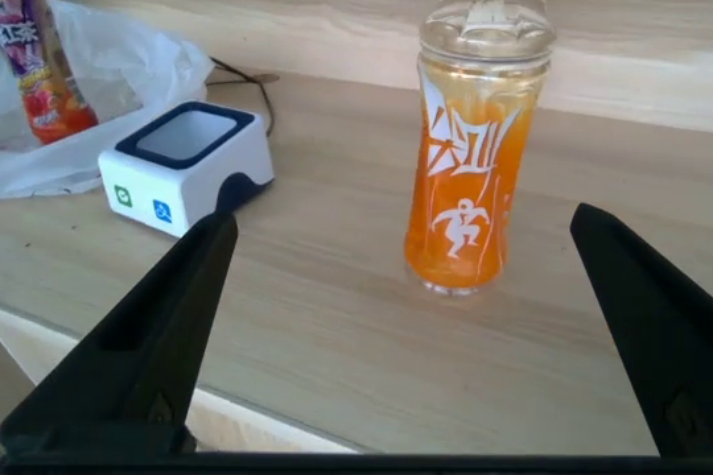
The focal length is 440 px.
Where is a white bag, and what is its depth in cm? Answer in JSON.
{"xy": [141, 70], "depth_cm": 57.5}
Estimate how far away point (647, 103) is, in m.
0.524
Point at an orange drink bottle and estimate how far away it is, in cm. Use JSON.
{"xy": [487, 37], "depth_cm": 19.9}
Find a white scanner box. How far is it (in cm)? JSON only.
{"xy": [188, 169], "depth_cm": 33.2}
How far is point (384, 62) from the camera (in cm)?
63.0
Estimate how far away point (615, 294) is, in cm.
10.2
